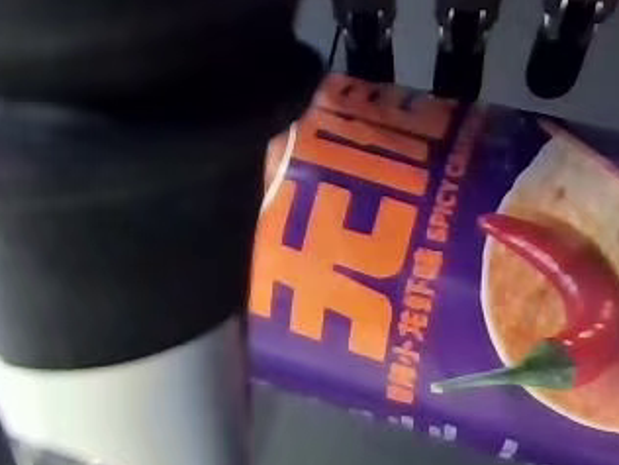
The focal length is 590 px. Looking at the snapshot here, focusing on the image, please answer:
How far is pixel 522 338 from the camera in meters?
0.09

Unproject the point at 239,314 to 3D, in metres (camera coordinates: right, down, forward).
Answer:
(-0.008, 0.009, 0.069)

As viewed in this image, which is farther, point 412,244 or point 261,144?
point 412,244

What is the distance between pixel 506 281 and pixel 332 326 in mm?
29

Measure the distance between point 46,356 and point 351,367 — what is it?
0.05 m

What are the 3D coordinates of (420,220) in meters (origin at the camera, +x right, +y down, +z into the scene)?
(0.019, -0.002, 0.097)

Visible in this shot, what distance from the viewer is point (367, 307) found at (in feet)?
0.31

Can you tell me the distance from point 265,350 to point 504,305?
4.0cm

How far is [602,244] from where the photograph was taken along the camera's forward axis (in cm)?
9.0

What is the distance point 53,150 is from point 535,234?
2.81 inches

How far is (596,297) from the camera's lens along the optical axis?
0.291 feet

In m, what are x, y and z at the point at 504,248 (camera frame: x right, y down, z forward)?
(0.031, 0.002, 0.093)

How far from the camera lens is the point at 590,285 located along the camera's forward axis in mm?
89

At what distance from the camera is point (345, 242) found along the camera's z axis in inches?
3.83

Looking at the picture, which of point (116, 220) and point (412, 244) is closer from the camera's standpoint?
point (116, 220)

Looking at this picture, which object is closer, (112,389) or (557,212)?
(112,389)

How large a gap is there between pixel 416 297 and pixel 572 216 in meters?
0.03

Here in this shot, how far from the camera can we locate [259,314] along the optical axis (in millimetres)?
100

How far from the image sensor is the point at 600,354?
8.8 cm

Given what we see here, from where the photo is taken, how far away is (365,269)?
0.10m
